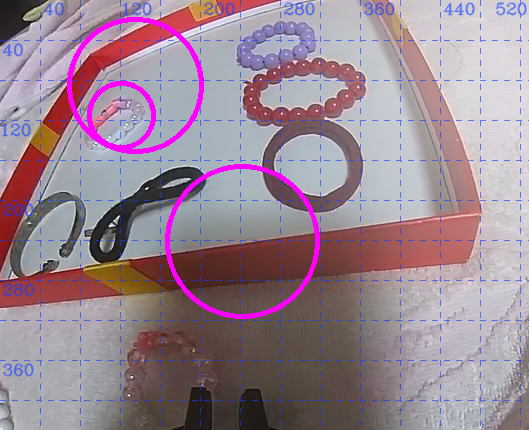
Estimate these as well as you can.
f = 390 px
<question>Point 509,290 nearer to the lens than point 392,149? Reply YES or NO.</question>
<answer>YES</answer>
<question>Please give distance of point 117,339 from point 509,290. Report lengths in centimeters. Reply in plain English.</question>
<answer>The distance is about 16.3 cm.</answer>
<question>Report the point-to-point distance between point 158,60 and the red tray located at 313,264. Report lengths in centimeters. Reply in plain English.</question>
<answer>Around 25.7 cm.</answer>
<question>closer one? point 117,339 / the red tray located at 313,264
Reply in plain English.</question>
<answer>The red tray located at 313,264.</answer>
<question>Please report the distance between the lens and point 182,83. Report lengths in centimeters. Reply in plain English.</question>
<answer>I'd estimate 26.6 cm.</answer>
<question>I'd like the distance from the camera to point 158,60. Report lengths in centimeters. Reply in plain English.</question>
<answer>Somewhere near 31.1 cm.</answer>
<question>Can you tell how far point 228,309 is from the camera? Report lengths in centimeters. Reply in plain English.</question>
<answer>It's about 14.8 cm away.</answer>
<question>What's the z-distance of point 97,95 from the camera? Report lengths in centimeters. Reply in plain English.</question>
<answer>The depth is 31.8 cm.</answer>
